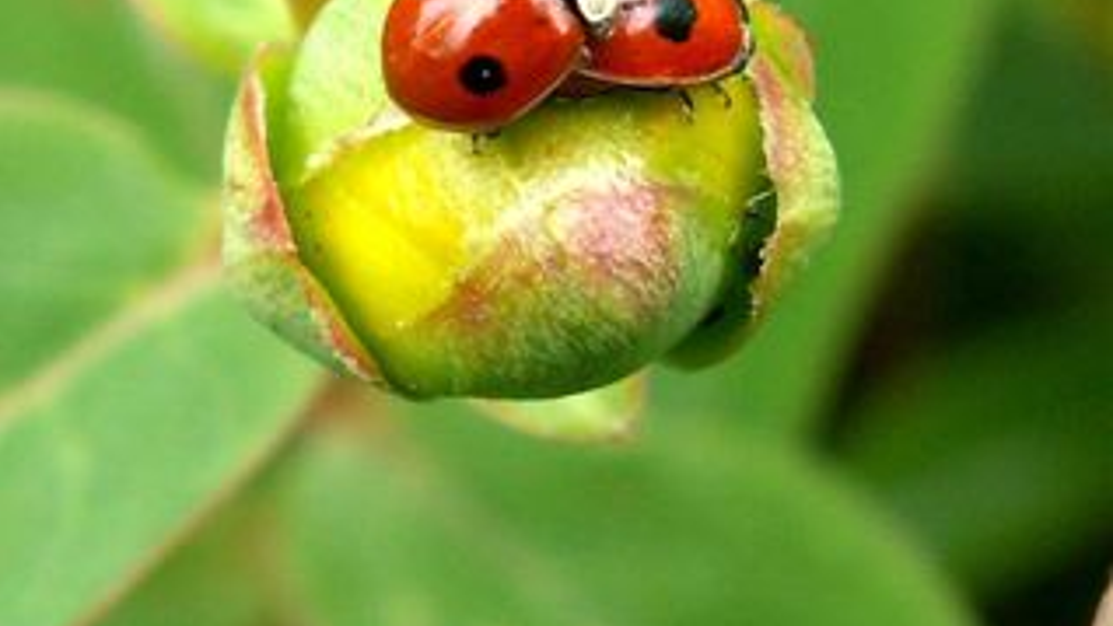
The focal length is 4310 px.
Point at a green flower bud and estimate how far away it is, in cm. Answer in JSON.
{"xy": [519, 215], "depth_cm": 8.9}
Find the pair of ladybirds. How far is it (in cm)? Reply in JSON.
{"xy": [558, 19], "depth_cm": 9.1}
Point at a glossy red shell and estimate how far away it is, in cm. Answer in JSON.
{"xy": [477, 33], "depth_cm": 9.1}
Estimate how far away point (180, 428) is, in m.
0.113
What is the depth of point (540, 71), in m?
0.091
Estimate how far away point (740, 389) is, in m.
0.143
